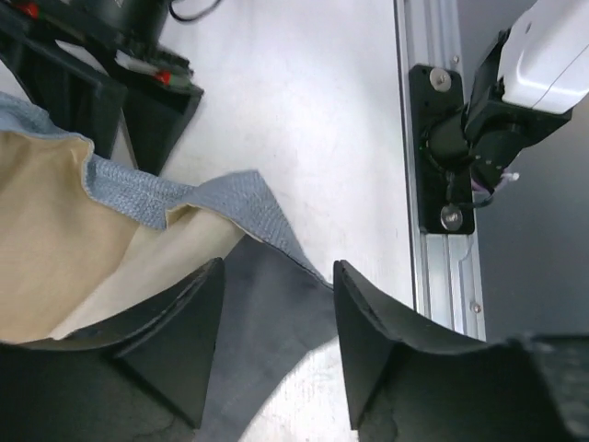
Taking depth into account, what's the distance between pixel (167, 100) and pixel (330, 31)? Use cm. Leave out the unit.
21.2
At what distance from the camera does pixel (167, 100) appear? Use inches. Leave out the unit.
11.1
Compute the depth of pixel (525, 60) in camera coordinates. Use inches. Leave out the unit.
9.4
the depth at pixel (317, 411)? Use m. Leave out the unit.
0.329
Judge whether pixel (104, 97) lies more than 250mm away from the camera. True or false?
false
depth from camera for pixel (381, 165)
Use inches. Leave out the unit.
15.2
